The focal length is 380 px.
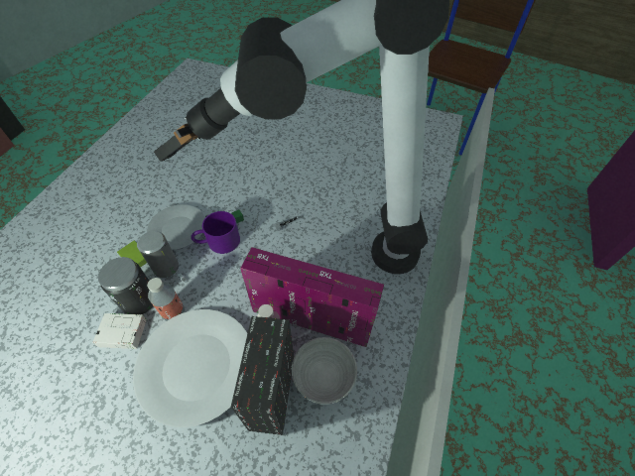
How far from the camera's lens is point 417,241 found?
2.972ft

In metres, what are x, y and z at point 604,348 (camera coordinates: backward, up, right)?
(-1.673, -0.484, 1.257)

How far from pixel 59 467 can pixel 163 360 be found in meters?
0.258

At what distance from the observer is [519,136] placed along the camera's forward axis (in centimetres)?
253.7

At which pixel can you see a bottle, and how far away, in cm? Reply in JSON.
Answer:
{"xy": [165, 298], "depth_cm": 84.8}

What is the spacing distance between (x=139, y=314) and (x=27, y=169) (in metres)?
2.046

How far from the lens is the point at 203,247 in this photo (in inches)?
41.48

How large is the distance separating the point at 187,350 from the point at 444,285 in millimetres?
678

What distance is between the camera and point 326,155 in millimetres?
1282

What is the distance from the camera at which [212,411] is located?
78.6cm

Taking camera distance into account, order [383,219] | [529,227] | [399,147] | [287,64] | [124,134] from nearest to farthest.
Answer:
[287,64], [399,147], [383,219], [124,134], [529,227]

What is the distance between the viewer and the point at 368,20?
0.504 meters

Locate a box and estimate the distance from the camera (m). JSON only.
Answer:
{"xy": [313, 296], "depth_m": 0.770}

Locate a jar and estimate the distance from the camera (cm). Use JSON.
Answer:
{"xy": [126, 285], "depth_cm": 83.2}

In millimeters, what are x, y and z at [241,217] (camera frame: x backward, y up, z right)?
(-1096, 58, -218)

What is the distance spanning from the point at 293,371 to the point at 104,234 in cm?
67.9

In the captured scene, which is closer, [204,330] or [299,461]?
[299,461]

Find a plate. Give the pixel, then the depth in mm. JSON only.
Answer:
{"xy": [190, 368], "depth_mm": 852}

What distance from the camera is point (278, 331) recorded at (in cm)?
69.1

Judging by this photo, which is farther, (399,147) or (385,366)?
(385,366)

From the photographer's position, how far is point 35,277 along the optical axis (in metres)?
0.994
